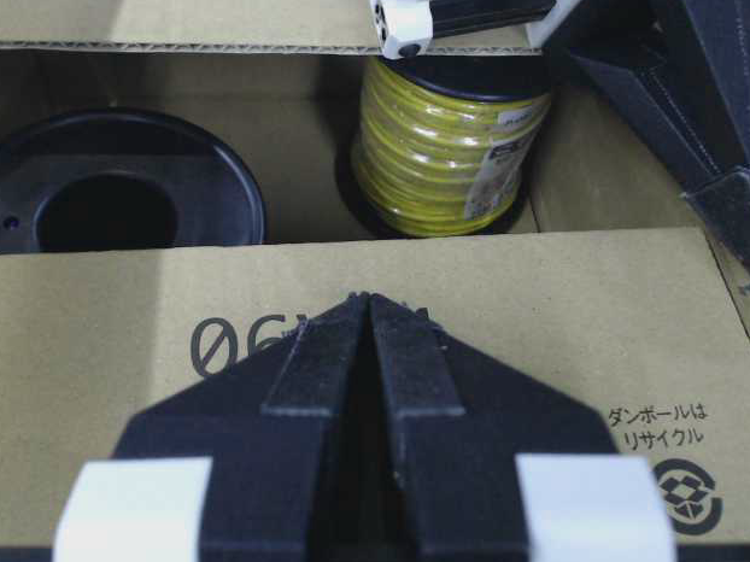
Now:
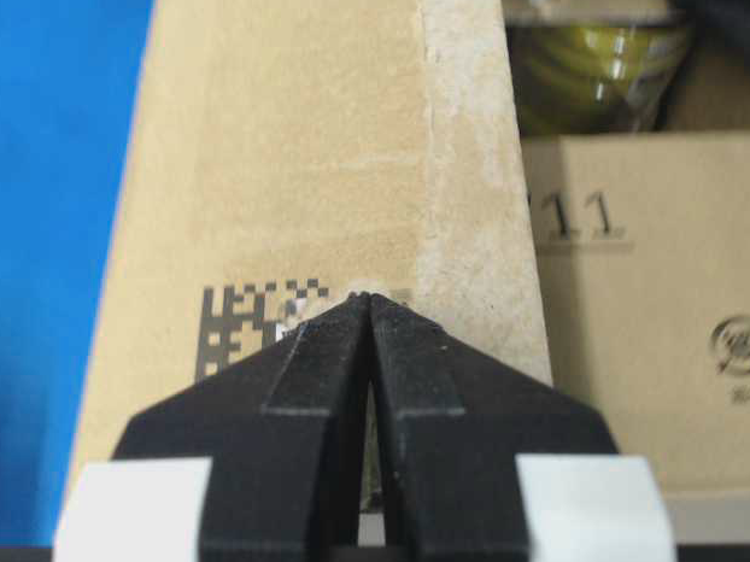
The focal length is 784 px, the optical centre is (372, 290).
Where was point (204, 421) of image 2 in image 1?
on the gripper
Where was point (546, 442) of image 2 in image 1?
on the gripper
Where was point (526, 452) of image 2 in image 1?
on the gripper
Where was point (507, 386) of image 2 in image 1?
on the gripper
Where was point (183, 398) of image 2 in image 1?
on the gripper
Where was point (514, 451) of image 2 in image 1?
on the gripper
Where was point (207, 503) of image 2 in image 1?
on the gripper
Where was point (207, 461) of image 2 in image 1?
on the gripper
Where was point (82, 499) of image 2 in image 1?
on the gripper
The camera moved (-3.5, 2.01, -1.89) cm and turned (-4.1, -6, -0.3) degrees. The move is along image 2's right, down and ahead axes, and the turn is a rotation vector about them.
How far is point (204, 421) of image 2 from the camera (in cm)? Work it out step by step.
Same point in image 1: it moves with the camera, so can't triangulate
Estimated depth ~ 9.6 cm
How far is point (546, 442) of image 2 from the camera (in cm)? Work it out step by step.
Same point in image 1: it moves with the camera, so can't triangulate
Estimated depth ~ 8.7 cm
